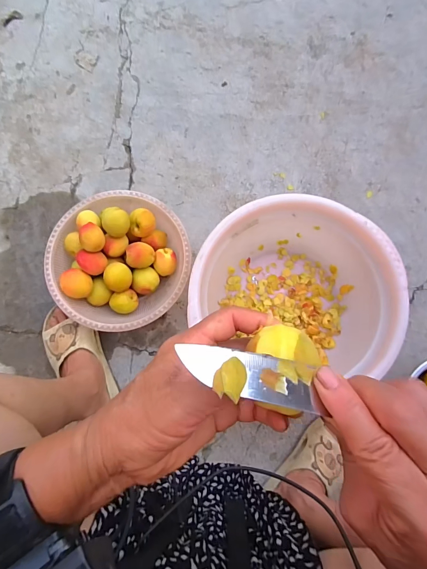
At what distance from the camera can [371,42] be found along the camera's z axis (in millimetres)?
817

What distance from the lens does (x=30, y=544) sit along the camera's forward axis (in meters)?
0.182

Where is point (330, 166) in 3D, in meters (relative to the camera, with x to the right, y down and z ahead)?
(0.273, -0.276, 0.752)

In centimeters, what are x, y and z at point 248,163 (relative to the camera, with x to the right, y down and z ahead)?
(8.2, -28.2, 75.2)

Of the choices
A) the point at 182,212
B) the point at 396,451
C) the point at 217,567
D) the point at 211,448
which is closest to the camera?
the point at 396,451

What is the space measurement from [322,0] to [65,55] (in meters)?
0.673

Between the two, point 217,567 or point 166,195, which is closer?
point 217,567

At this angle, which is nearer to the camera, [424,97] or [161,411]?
[161,411]

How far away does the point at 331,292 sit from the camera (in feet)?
2.273

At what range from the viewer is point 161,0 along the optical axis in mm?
834

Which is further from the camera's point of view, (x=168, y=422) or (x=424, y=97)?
(x=424, y=97)

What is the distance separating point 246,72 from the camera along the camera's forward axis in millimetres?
802

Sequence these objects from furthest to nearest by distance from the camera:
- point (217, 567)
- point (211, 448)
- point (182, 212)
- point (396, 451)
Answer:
point (182, 212), point (211, 448), point (217, 567), point (396, 451)

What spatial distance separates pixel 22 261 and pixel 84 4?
689 mm

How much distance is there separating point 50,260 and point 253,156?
19.58 inches

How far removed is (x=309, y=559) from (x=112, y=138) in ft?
2.767

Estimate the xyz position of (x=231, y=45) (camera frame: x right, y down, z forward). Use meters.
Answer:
(0.045, -0.602, 0.813)

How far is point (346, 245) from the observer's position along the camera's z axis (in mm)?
645

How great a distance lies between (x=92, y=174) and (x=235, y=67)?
1.447 feet

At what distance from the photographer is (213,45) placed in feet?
2.658

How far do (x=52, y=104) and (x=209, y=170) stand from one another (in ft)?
1.367

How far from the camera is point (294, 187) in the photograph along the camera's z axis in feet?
2.427

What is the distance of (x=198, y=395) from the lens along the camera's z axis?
0.620 feet
